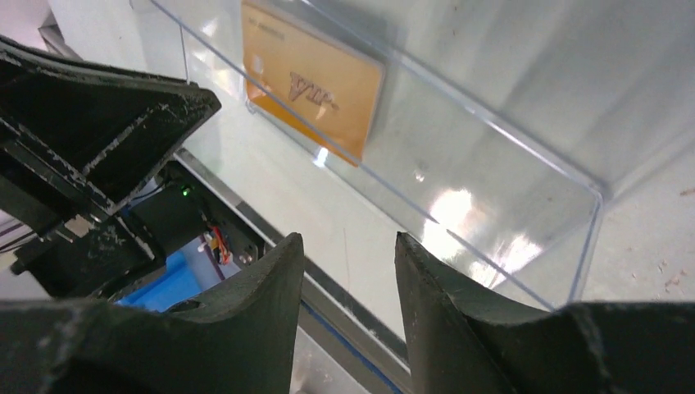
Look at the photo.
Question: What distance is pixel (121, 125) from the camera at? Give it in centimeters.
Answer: I'd say 16.4 cm.

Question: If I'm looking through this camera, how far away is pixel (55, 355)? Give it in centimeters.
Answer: 3.1 cm, roughly.

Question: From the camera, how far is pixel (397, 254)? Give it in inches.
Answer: I'd say 5.5 in.

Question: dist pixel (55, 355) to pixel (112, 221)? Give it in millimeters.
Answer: 341 mm

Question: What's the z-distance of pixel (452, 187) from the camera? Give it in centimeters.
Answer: It's roughly 17.1 cm from the lens.

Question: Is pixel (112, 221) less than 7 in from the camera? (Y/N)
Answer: N.

